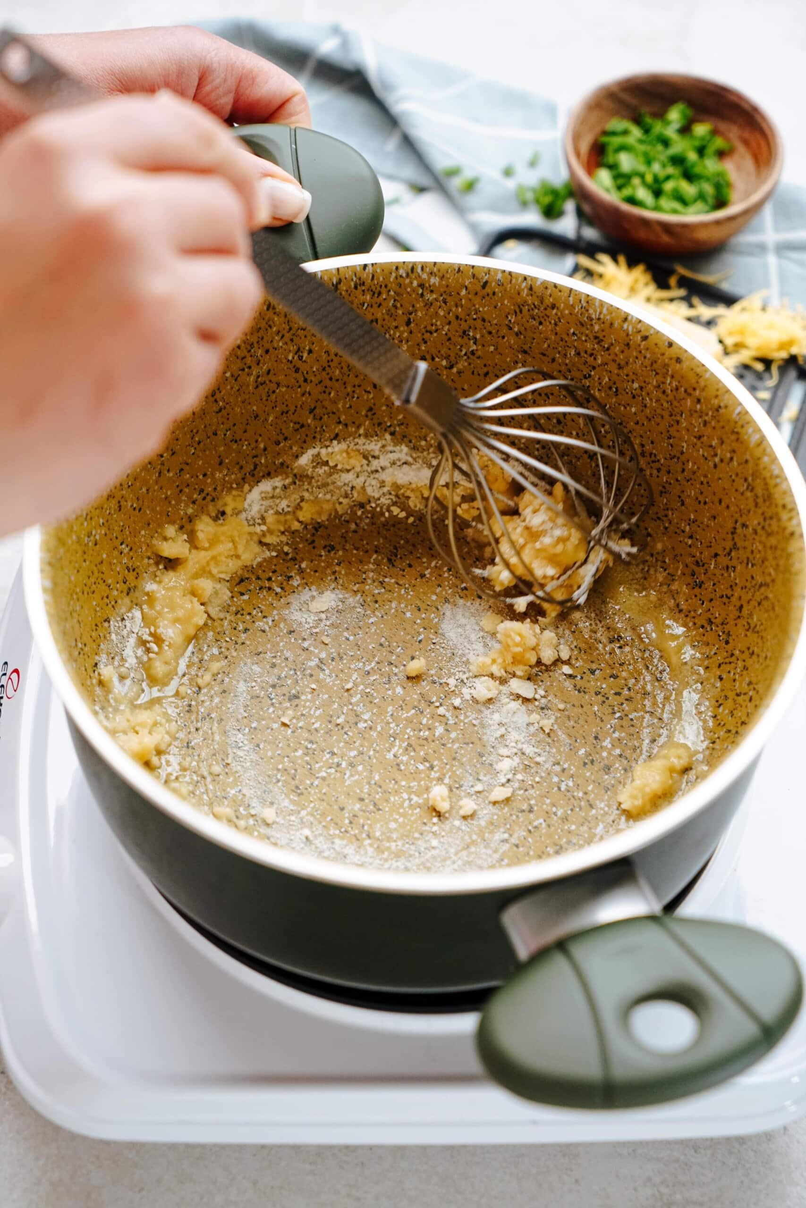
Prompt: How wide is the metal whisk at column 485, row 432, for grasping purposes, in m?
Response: 0.070

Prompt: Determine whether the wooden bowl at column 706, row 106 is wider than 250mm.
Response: nope

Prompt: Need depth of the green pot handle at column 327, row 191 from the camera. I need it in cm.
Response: 47.4

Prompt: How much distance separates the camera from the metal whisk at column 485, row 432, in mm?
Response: 503

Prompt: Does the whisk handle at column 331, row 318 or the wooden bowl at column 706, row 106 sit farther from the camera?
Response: wooden bowl

